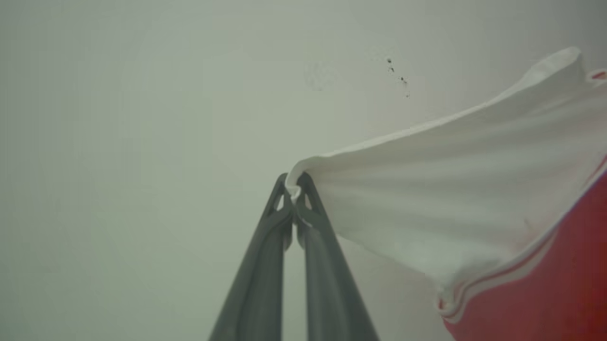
**Question:** Can you tell how far the spot at 207,177 is from the camera? Tell me briefly.
**Answer:** That's 30cm.

**Question:** Say which is nearer to the lens: the spot at 74,58 or the spot at 112,153. Tell me briefly.
**Answer:** It looks like the spot at 112,153 is nearer.

**Question:** Does the gap between the lens and the spot at 164,292 exceed 13cm?
**Answer:** yes

